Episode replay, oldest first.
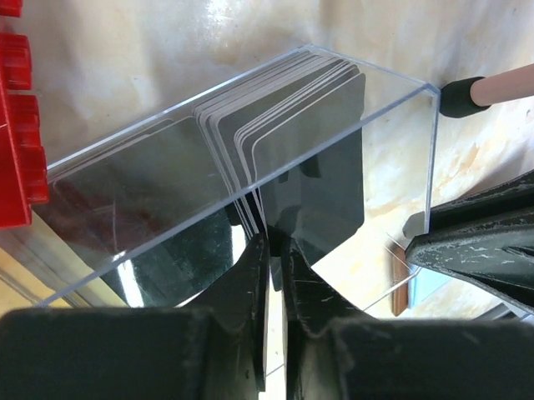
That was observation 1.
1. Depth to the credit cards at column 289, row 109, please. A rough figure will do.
13 cm
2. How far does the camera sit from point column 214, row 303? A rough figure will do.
8 cm
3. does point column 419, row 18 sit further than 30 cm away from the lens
no
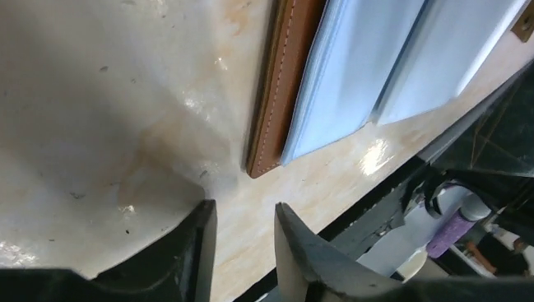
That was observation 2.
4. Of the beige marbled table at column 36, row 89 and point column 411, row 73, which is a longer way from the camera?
point column 411, row 73
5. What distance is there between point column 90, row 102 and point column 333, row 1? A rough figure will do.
7 cm
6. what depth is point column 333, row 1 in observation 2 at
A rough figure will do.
11 cm
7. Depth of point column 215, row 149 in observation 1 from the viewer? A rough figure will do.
12 cm
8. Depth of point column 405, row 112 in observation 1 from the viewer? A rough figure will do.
20 cm
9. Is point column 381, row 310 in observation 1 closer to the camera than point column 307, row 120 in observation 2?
no
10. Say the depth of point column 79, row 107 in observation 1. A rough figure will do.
12 cm
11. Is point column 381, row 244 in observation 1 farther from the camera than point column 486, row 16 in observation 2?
yes
